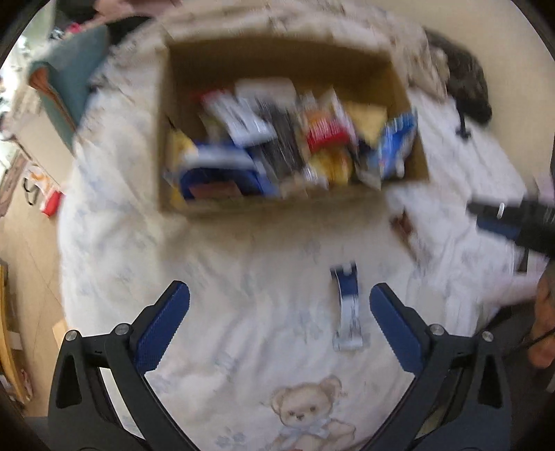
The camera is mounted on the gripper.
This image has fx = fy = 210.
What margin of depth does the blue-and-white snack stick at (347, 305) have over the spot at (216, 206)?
around 4.0 centimetres

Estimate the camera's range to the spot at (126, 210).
around 21.9 centimetres

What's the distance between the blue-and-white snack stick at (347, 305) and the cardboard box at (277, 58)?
around 29.3 centimetres

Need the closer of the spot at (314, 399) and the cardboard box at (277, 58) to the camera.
the spot at (314, 399)

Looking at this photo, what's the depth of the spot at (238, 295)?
around 20.1 centimetres

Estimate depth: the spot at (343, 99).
around 28.4 centimetres

